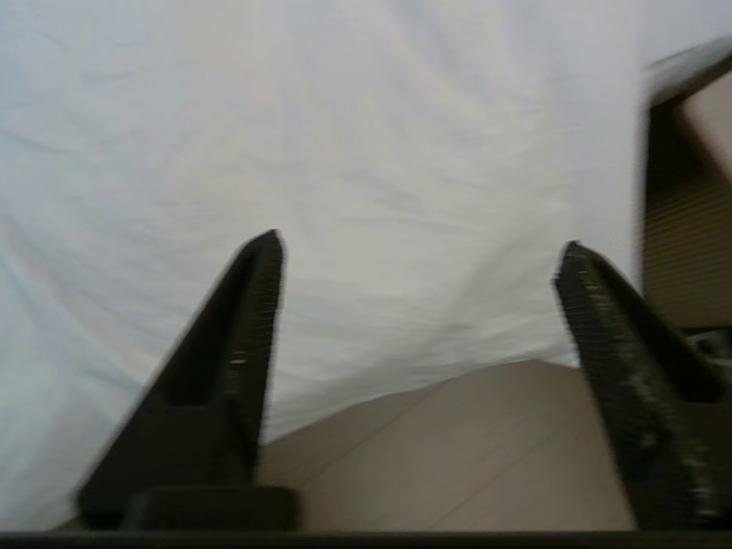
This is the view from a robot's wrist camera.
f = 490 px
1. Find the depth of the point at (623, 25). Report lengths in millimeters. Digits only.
375
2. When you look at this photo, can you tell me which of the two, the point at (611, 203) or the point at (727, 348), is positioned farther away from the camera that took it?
point at (727, 348)
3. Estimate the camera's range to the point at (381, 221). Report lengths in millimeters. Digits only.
360
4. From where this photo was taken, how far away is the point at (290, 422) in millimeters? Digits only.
408
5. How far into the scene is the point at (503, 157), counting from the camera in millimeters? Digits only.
363
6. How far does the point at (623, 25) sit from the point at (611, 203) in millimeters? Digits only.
140
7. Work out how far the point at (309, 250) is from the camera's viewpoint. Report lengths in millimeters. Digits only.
359
